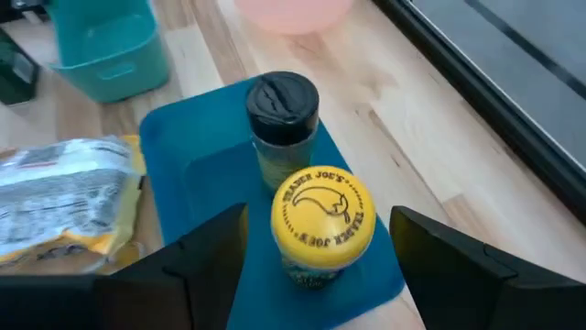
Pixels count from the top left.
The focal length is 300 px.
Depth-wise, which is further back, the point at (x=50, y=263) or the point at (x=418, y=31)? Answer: The point at (x=418, y=31).
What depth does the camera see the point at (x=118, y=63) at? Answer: Roughly 276 mm.
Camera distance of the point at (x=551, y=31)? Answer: Roughly 1680 mm.
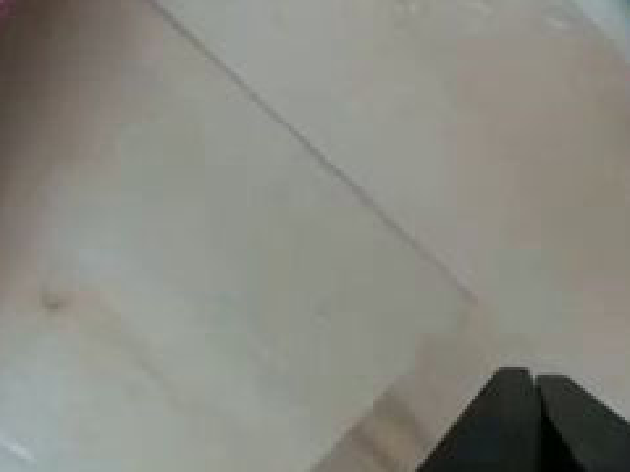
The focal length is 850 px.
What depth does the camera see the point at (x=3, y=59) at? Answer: Roughly 147 mm.
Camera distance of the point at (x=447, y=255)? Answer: Roughly 137 mm.
